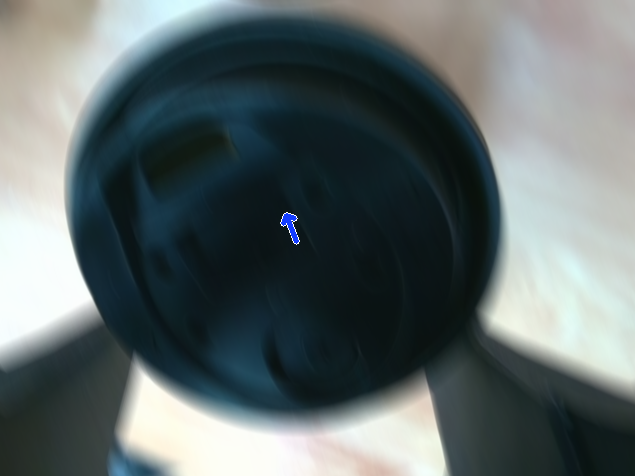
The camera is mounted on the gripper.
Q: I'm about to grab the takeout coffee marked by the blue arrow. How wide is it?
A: It measures about 7.9 centimetres.
